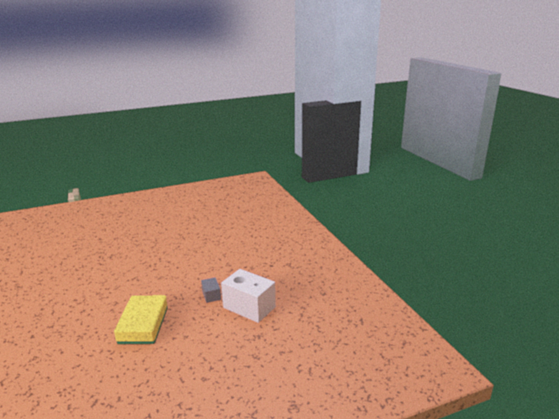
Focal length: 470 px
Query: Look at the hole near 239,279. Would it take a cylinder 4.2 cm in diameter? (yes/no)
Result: no
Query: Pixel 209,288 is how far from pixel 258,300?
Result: 11.3 cm
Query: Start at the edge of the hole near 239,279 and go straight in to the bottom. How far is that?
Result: 1.2 cm
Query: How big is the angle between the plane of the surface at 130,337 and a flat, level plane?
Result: 88 deg
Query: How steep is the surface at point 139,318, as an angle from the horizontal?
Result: 0 deg
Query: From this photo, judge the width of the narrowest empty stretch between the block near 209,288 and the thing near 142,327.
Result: 6.7 cm
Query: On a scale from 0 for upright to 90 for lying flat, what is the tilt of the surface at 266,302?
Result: 0 deg
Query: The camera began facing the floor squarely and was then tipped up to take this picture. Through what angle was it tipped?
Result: 64 deg
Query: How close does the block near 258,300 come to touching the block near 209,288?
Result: 1.7 cm
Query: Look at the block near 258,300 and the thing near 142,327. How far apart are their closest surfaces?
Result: 9.8 cm
